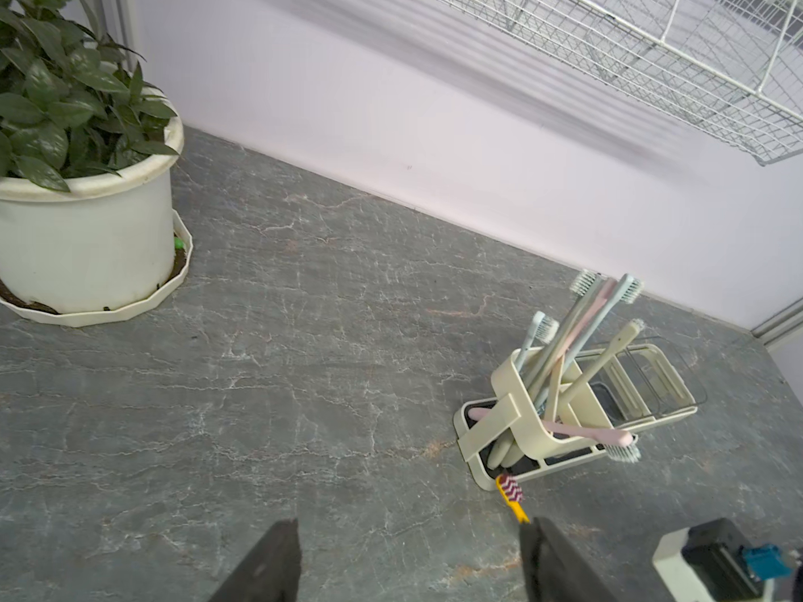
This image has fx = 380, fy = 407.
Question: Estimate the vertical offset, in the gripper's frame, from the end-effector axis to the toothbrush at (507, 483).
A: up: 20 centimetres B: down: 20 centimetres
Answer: B: down: 20 centimetres

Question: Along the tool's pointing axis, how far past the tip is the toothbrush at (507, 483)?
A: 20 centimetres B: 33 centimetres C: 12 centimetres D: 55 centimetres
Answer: A: 20 centimetres

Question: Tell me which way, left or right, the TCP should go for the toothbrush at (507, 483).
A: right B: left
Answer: A: right

